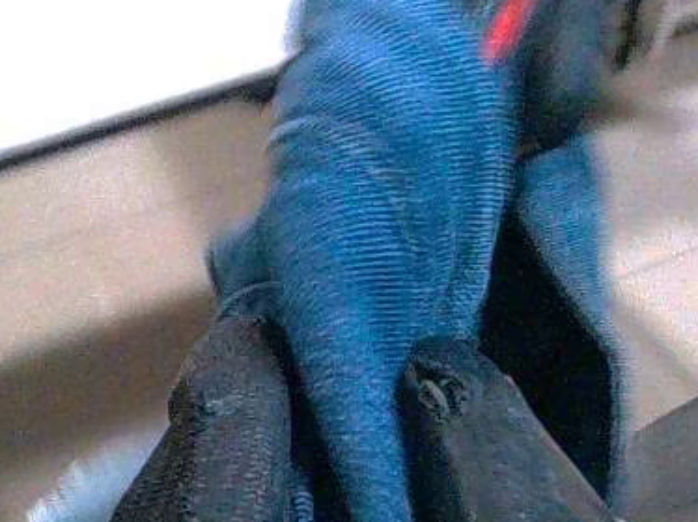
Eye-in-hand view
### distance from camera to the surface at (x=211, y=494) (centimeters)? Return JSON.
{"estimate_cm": 6.0}

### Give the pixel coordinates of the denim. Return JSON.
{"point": [379, 314]}

